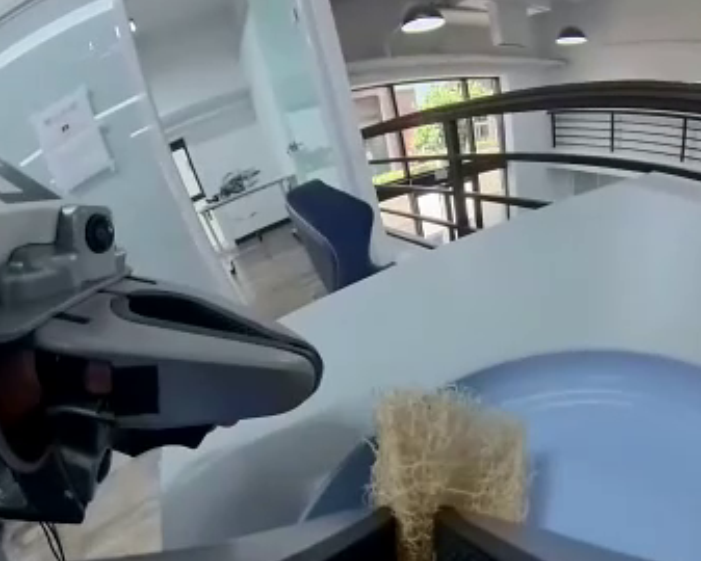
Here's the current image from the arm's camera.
how far away is the surface at <525, 146> from the camera in this shot
(Unit: cm) No need to be exact. Leave out the unit. 635
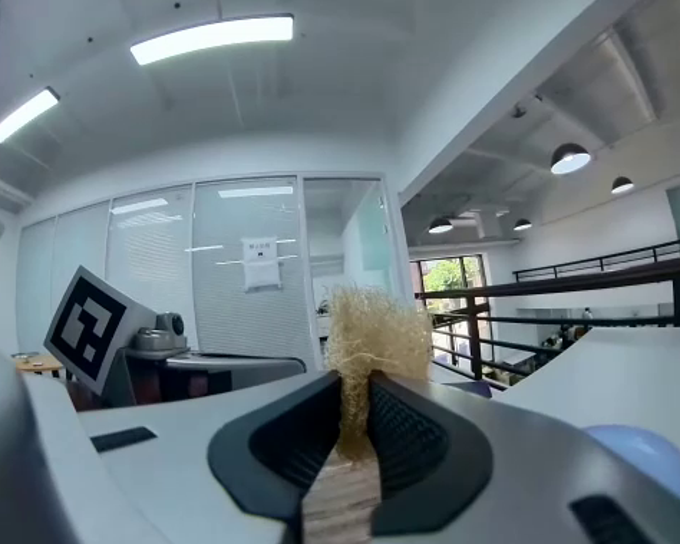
how far away is the surface at <220, 104> from the camera in this shot
(Unit: cm) No need to be exact. Leave out the unit. 217
